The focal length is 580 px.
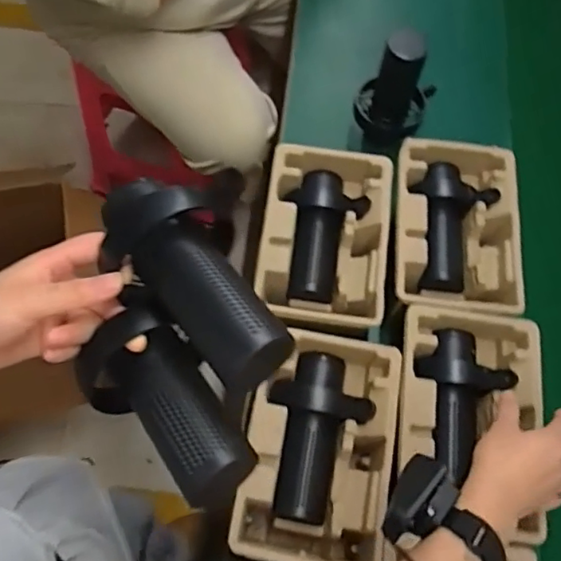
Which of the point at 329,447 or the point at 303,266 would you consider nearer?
the point at 329,447

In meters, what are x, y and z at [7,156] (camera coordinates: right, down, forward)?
(-0.837, -0.380, 1.764)

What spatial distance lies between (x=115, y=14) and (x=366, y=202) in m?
0.61

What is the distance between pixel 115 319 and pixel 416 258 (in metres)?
0.38

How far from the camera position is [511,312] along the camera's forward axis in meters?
0.64

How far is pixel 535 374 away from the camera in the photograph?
61.4 cm

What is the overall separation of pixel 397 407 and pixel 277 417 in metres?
0.12

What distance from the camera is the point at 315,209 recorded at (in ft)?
2.31

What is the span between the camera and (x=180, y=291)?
0.40 metres

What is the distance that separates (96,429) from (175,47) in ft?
2.85

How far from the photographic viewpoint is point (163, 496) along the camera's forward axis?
1.34 meters

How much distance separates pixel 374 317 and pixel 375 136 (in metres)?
0.31

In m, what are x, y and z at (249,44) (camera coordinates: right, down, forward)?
(-0.081, -0.610, 1.486)

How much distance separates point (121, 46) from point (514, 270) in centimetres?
78.3

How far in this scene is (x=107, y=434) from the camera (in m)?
1.35

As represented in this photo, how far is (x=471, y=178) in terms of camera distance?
77.2 cm

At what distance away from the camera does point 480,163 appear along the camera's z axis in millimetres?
745

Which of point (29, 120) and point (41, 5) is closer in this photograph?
point (41, 5)

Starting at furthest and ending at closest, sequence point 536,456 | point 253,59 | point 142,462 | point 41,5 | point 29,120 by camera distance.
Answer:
point 29,120
point 253,59
point 142,462
point 41,5
point 536,456

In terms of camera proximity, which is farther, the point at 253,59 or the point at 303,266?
the point at 253,59

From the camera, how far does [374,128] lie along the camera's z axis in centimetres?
81.0

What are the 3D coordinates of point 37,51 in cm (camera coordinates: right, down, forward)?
(-76.1, -71.9, 180.4)

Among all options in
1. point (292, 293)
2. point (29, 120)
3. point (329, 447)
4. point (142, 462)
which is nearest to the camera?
point (329, 447)
